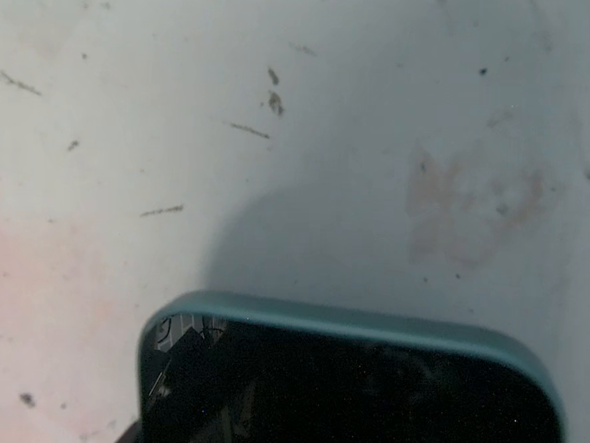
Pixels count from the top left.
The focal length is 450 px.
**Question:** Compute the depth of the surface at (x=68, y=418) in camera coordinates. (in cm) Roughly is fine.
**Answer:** From the lens, the surface at (x=68, y=418) is about 11 centimeters away.

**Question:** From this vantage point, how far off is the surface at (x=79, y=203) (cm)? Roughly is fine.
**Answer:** The estimated depth of the surface at (x=79, y=203) from the camera is 10 centimeters.

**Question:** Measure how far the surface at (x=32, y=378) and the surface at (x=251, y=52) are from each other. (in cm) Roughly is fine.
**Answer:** The segment joining the surface at (x=32, y=378) and the surface at (x=251, y=52) has a length of 8 centimeters.

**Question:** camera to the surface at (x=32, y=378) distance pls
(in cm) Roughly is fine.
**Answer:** The surface at (x=32, y=378) appears at a camera distance of 11 centimeters.

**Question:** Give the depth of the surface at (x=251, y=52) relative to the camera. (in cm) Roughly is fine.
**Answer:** Relative to the camera, the surface at (x=251, y=52) sits at a depth of 9 centimeters.

